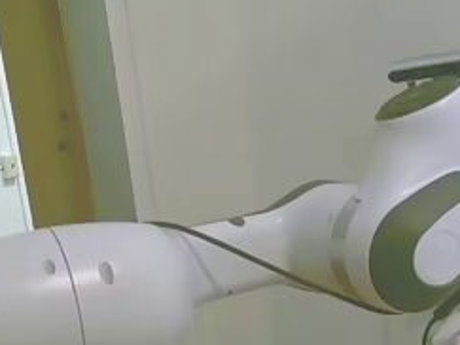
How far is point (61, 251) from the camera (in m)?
0.444
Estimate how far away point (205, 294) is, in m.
0.588
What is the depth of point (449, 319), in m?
0.619
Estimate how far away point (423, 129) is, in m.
0.532
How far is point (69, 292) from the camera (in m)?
0.445
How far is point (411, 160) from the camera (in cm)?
53.4
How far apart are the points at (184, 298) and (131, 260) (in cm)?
5.0
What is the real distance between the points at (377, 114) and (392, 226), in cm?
10.2
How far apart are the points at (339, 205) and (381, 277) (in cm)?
7.6
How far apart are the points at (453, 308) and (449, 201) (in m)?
0.127
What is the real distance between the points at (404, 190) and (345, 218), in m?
0.047
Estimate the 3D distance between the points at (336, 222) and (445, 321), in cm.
13.9
